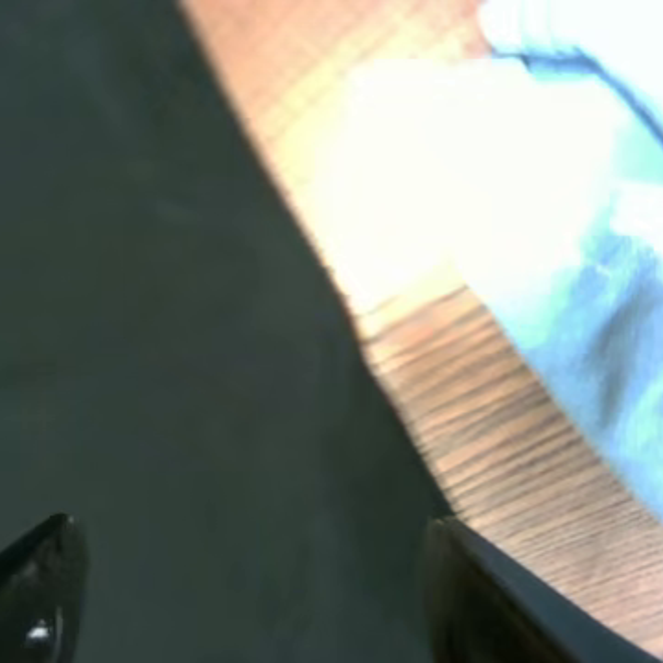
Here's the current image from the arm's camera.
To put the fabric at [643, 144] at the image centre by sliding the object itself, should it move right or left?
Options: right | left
left
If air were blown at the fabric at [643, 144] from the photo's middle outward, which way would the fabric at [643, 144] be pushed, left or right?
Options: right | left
right
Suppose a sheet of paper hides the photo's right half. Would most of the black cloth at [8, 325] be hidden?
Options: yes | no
no
